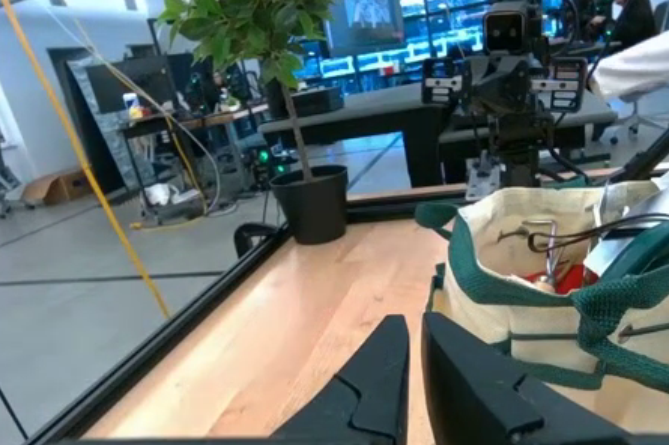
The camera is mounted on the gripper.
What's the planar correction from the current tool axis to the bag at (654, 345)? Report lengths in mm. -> right by 118 millimetres, then down by 58 millimetres
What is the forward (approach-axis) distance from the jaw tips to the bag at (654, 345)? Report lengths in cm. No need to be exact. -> about 9 centimetres
